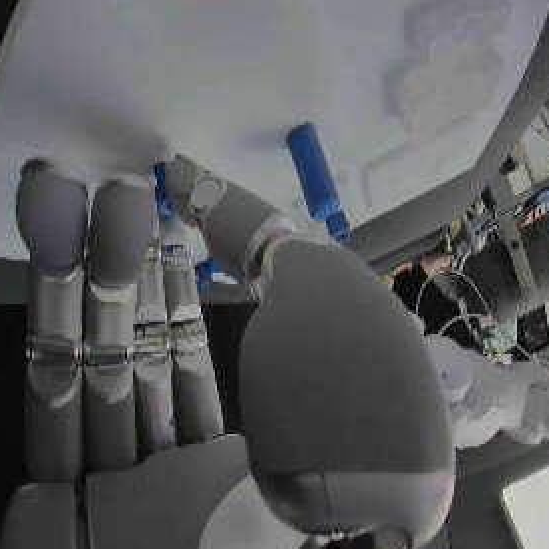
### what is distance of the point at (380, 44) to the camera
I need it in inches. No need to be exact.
4 inches

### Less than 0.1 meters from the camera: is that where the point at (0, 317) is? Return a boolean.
false

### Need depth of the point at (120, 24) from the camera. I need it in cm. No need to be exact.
6 centimeters

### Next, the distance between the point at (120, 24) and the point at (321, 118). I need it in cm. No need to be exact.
11 centimeters

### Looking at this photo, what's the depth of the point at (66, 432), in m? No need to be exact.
0.06 meters

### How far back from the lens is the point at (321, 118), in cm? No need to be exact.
15 centimeters

